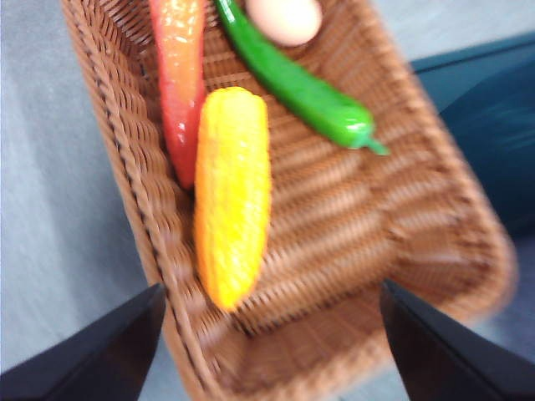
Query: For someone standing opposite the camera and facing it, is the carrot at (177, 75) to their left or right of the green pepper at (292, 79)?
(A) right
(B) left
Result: (A)
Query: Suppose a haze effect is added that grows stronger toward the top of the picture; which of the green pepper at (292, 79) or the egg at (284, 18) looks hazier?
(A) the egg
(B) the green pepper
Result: (A)
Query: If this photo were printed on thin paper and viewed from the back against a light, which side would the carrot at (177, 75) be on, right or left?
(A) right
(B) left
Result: (A)
